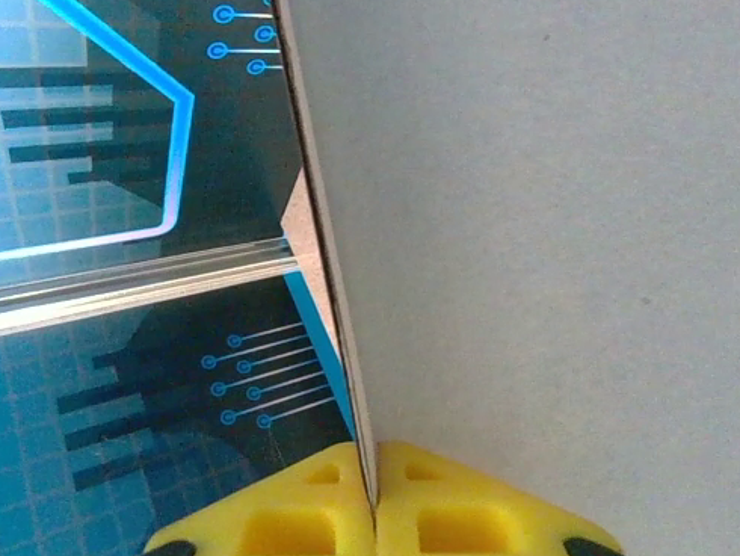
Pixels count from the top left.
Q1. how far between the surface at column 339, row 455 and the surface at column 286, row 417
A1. distance from the surface at column 339, row 455 to the surface at column 286, row 417 is roughly 66.4 cm

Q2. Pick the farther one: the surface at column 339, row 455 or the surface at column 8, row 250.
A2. Of the two, the surface at column 339, row 455 and the surface at column 8, row 250, the farther is the surface at column 8, row 250.

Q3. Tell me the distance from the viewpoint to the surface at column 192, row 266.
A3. From the look of it, the surface at column 192, row 266 is 75.3 cm from the camera.

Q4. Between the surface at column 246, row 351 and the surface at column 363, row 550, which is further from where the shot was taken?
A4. Looking at the surface at column 363, row 550 and the surface at column 246, row 351, the one further back is the surface at column 246, row 351.

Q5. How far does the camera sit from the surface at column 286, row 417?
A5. The surface at column 286, row 417 sits 72.7 cm from the camera.

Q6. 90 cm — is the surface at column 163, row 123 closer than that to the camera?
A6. Yes

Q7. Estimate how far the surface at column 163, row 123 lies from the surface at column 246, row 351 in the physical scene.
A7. The segment joining the surface at column 246, row 351 and the surface at column 163, row 123 has a length of 31.7 cm.

